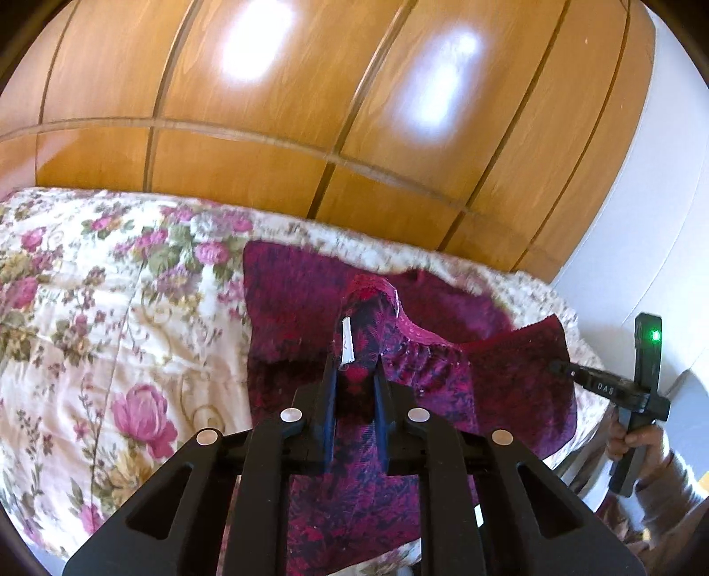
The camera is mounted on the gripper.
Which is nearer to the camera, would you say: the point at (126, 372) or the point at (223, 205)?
the point at (126, 372)
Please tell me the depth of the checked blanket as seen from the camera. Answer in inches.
checked blanket not visible
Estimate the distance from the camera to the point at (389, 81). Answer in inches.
16.4 inches
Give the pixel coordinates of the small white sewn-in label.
(347, 344)
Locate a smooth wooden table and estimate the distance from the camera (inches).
not in view
